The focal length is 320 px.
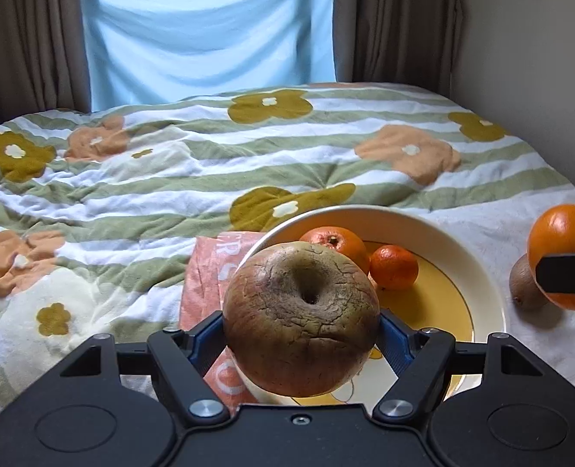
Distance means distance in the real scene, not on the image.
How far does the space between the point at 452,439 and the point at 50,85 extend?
4.972 feet

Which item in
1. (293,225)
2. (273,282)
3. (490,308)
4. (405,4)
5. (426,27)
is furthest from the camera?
(426,27)

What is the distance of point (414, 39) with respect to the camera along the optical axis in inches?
46.55

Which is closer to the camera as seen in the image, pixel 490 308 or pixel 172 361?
pixel 172 361

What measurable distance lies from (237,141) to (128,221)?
355 millimetres

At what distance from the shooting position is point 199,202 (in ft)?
2.146

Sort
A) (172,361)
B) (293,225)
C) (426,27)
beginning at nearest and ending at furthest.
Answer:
1. (172,361)
2. (293,225)
3. (426,27)

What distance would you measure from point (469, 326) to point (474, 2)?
1427mm

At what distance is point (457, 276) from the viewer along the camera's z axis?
0.769 feet

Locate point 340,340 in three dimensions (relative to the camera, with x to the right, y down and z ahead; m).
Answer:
(0.019, 0.038, 0.108)

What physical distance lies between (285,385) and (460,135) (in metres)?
0.986

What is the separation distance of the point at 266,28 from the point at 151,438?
1492 millimetres

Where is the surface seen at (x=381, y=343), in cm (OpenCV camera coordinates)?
(3.7, 4.4, 11.8)

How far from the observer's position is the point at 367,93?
101.7 centimetres

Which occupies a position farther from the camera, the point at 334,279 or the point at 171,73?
the point at 171,73

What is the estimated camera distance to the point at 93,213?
655mm

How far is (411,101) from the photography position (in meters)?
1.022

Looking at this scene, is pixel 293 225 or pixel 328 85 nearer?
pixel 293 225

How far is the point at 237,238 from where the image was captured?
298mm

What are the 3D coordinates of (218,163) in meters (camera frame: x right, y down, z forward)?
(-0.167, -0.171, 0.758)

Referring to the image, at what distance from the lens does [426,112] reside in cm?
97.9

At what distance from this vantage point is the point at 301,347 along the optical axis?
106mm

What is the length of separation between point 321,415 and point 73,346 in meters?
0.494
